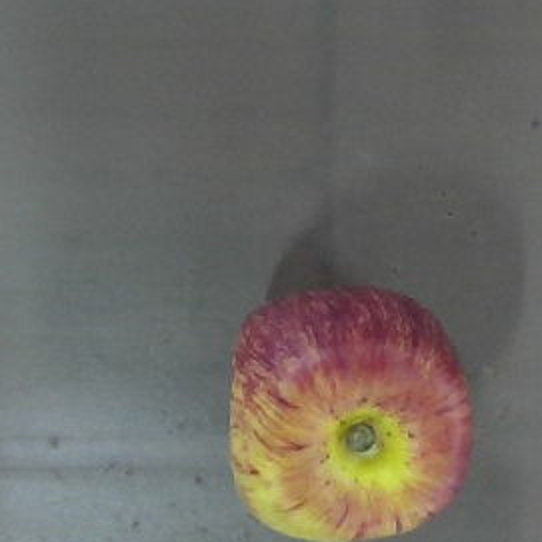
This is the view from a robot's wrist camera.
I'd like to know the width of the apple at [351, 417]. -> 6.3 cm
